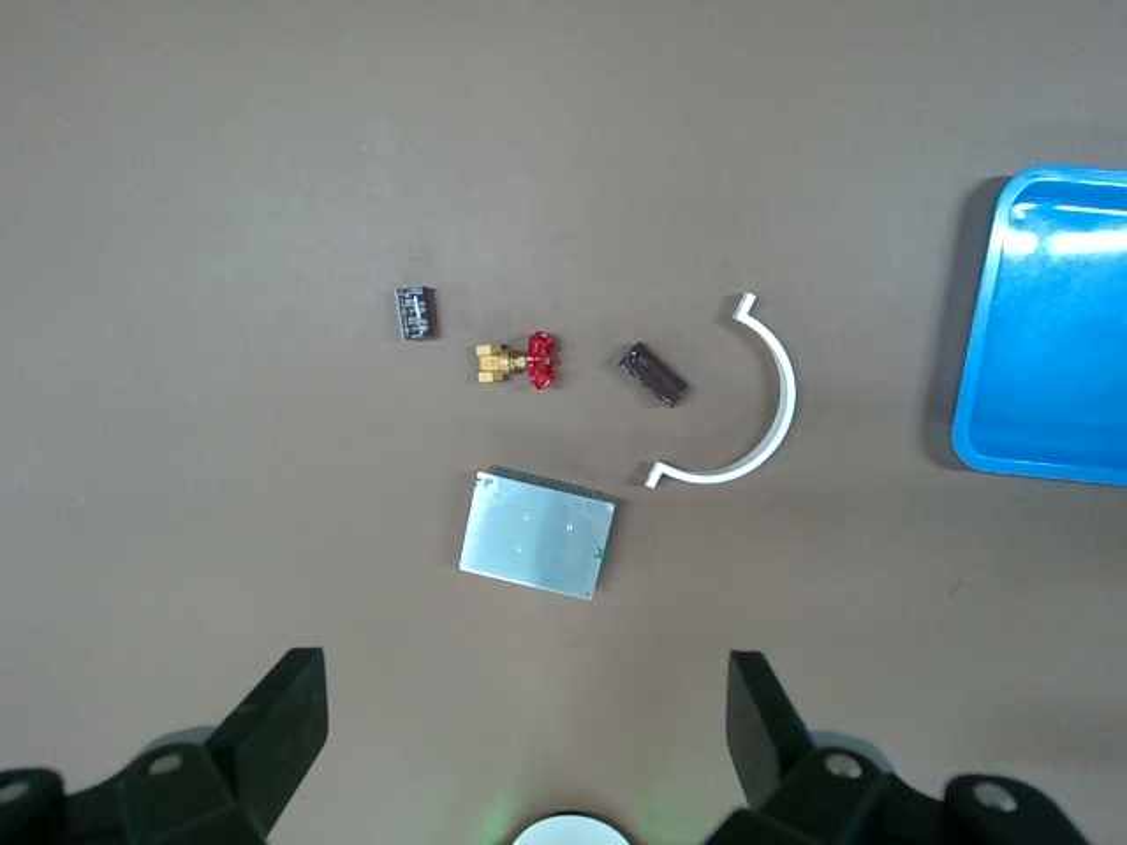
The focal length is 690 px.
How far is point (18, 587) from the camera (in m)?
0.718
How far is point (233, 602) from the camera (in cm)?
70.8
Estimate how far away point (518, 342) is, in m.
0.645
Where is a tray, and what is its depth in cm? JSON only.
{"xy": [1039, 337], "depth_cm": 61.4}
